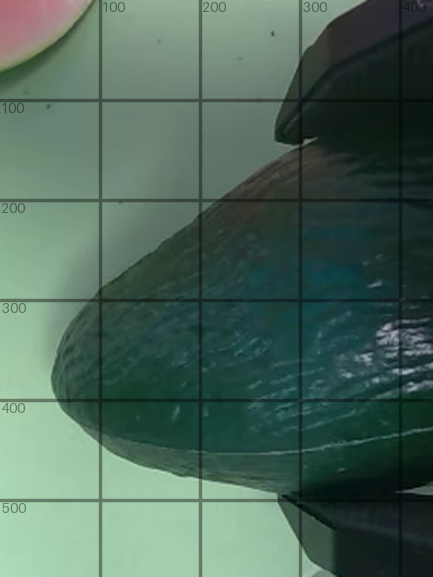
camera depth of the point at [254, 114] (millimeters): 158
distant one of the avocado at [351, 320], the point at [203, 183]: point at [203, 183]
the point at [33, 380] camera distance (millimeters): 146
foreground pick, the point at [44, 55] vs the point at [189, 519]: point at [189, 519]
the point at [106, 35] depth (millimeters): 167
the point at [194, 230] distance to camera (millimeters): 116
